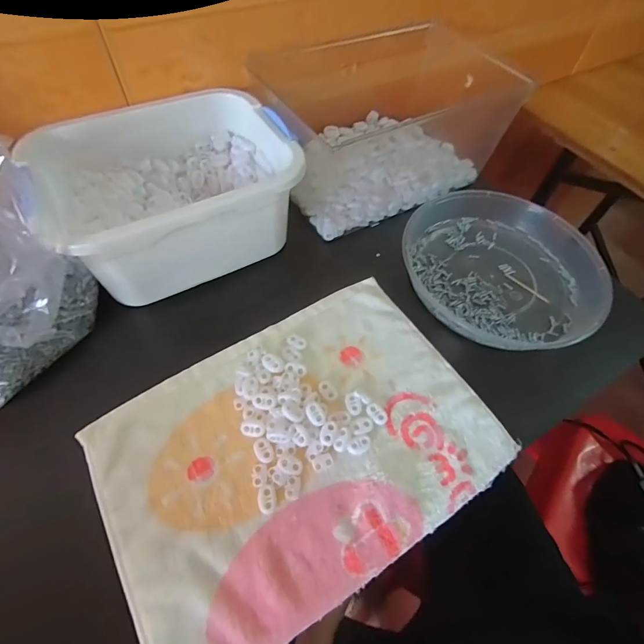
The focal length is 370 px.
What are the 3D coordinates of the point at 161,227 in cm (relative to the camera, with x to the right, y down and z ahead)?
(-14.3, -8.4, 32.8)

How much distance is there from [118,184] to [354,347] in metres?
0.315

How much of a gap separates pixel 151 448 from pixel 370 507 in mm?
196

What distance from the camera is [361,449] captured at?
0.330 m

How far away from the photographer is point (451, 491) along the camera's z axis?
12.56 inches

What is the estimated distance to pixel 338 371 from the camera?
37.3 cm

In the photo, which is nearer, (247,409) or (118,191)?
(247,409)

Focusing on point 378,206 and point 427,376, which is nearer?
point 427,376

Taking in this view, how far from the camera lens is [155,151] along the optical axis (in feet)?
1.464

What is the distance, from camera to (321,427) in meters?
0.333

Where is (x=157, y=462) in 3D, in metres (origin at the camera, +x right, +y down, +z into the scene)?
(-0.141, 0.121, 0.317)

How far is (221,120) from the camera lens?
1.498ft

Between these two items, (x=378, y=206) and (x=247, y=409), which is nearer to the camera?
(x=247, y=409)

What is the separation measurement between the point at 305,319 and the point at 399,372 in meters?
0.115

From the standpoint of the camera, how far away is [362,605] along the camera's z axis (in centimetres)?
70.1

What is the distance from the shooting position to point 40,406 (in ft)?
1.339

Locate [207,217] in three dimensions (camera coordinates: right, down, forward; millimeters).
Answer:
(-110, -100, 355)

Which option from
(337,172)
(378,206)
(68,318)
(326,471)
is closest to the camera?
(326,471)

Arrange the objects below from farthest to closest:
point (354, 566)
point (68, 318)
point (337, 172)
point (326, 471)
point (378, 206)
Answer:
point (337, 172)
point (378, 206)
point (68, 318)
point (326, 471)
point (354, 566)

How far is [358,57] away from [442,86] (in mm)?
131

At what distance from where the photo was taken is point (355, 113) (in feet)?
1.870

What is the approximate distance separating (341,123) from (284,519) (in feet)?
1.786

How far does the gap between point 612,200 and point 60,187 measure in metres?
1.573
